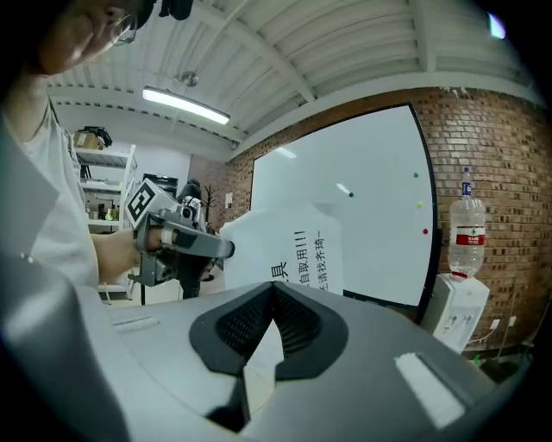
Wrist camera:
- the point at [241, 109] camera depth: 6 ft
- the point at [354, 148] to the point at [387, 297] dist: 2 ft
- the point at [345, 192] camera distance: 2 ft
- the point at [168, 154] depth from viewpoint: 18 ft
